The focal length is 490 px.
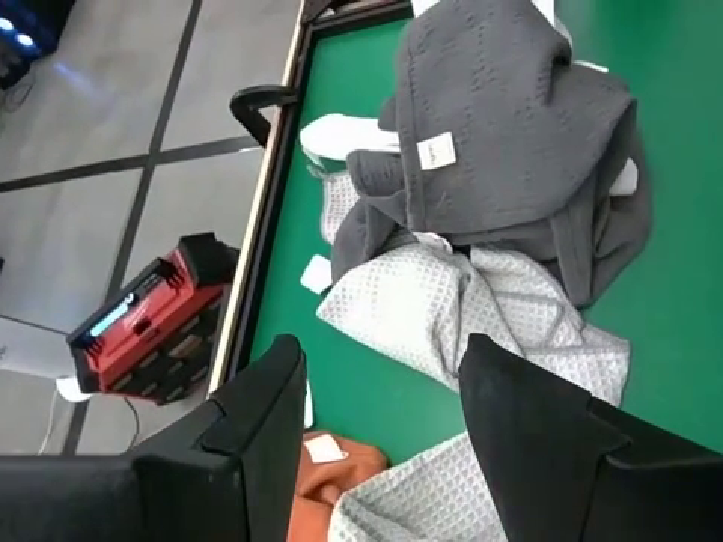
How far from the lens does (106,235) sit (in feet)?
6.677

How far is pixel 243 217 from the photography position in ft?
5.775

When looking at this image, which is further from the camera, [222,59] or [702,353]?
[222,59]

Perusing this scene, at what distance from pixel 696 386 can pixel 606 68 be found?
0.299m

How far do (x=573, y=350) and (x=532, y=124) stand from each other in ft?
0.569

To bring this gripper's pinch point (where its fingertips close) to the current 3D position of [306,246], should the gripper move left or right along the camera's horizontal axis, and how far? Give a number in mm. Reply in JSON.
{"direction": "left", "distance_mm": 66}

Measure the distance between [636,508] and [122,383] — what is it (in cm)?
145.4

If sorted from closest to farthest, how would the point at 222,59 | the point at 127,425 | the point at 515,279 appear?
the point at 515,279, the point at 127,425, the point at 222,59

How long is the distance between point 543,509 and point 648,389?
0.352 metres

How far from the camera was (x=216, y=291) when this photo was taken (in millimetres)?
1241

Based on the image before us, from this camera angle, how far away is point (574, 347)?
1.266 ft

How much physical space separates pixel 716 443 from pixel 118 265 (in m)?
2.022

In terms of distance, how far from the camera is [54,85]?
2.744 metres

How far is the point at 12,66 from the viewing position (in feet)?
9.694

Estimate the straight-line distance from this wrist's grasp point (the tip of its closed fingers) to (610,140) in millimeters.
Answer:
300

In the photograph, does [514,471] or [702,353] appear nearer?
[514,471]

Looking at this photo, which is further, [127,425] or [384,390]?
[127,425]

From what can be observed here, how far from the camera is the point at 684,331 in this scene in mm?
372

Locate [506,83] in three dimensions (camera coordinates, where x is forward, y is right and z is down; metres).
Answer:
(0.351, 0.102, -0.133)

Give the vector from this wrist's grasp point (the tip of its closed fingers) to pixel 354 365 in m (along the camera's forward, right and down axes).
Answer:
(0.354, -0.012, 0.069)

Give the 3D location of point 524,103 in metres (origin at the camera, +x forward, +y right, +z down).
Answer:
(0.342, 0.112, -0.116)

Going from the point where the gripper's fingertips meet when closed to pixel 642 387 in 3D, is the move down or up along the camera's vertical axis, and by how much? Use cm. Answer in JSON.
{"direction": "down", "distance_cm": 6.6}

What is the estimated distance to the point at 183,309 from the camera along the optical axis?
1224mm

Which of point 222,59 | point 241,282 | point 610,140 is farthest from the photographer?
point 222,59

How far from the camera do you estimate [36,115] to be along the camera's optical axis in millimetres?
2692

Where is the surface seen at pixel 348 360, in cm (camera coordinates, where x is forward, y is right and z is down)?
(46.8, -1.3, 8.6)

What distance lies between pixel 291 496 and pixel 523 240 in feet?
1.155
